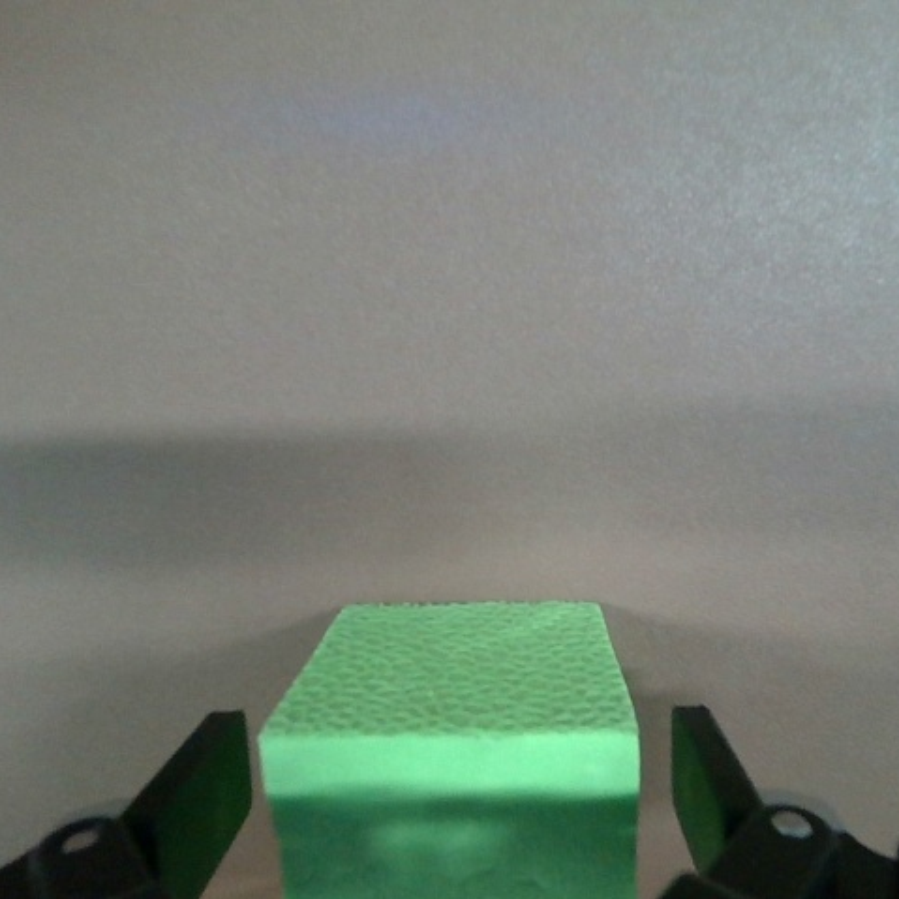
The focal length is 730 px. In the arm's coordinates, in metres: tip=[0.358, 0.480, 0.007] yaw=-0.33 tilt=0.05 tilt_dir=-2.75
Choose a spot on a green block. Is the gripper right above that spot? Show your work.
Green block: pixel (447, 742)
Spot straight below the gripper: (462, 718)
Offset right in the picture ≈ 0.003 m
Offset up in the picture ≈ 0.022 m (measured in the arm's xy plane; from this camera angle, the point appears below the landing spot)
Picture right, in the arm's axes = (cos(yaw), sin(yaw)) = (cos(-0.33), sin(-0.33)) = (0.946, -0.324)
Picture up, in the arm's axes = (-sin(yaw), cos(yaw)) = (0.324, 0.946)
Move = offset right × picture right + offset up × picture up = 0.003 × (0.946, -0.324) + 0.022 × (0.324, 0.946) = (0.010, 0.020) m
Goal = tip + move = (0.358, 0.480) + (0.010, 0.020) = (0.368, 0.500) m
Distance to move = √(0.010² + 0.020²) = 0.022 m
Lined up (within 0.02 m)? 0.022 ≥ 0.02, so no
